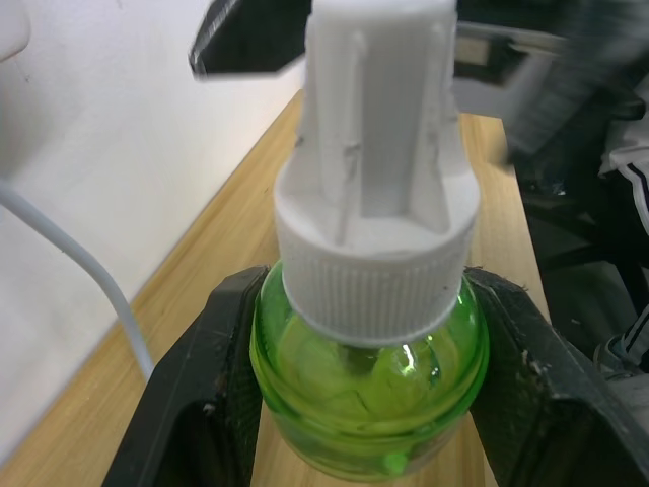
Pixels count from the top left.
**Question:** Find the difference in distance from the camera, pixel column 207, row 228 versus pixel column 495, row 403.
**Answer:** 0.286 m more distance.

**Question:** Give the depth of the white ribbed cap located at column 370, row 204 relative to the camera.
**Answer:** It's about 0.057 m away.

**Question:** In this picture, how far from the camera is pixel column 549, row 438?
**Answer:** It's about 0.060 m away.

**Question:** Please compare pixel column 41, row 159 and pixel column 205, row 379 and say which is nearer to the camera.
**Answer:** The closer one is pixel column 205, row 379.

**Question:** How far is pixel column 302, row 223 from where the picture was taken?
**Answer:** 0.058 m from the camera.

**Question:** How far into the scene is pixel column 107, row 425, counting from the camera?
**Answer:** About 0.237 m from the camera.

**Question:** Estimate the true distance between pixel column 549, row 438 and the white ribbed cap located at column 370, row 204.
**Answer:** That's roughly 0.045 m.

